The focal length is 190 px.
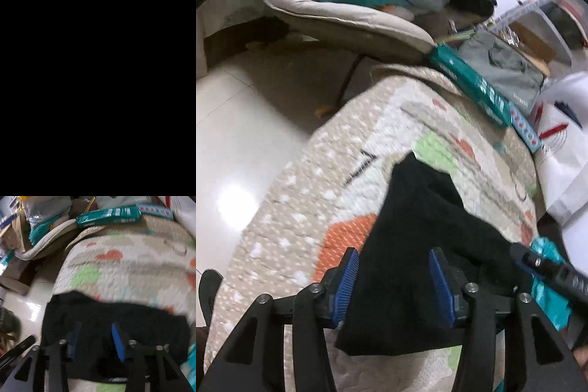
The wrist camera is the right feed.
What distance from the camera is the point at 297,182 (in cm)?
19.8

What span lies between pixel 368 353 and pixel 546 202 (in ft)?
2.444

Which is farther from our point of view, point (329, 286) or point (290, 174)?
point (290, 174)

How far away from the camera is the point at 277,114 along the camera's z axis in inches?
21.20

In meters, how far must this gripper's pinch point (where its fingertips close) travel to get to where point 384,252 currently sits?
0.059

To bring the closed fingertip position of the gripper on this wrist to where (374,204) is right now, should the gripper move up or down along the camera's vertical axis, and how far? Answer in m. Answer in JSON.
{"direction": "up", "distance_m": 0.031}

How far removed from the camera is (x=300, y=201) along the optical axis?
0.183 metres

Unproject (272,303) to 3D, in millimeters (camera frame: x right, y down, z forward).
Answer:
(-54, 47, 60)

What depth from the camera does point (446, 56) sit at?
40.8 cm

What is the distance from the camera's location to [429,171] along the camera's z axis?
25.1 cm

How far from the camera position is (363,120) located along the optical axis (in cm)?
27.0

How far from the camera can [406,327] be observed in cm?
14.5

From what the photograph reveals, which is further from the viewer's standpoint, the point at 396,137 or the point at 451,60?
the point at 451,60

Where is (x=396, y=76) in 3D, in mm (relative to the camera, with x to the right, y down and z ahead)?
(9, -297, 393)

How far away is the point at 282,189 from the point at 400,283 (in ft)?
0.558

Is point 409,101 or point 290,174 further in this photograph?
point 409,101

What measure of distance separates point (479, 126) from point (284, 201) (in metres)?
0.565

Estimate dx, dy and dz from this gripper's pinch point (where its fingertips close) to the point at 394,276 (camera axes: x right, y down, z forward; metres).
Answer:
(0.001, 0.041, 0.045)

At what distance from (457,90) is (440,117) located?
0.594 ft

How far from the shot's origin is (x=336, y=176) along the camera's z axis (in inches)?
8.14

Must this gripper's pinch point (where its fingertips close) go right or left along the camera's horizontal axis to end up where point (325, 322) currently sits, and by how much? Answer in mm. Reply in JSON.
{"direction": "left", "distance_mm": 27}

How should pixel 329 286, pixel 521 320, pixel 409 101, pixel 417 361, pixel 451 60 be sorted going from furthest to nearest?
pixel 451 60, pixel 409 101, pixel 417 361, pixel 329 286, pixel 521 320

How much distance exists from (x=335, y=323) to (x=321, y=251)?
110 mm

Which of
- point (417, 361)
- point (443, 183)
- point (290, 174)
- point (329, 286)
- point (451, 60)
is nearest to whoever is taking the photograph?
point (329, 286)

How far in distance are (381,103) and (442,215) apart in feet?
0.730

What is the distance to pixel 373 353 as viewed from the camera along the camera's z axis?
0.123 meters

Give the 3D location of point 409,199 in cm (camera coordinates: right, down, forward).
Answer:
(2.1, 0.4, 21.7)
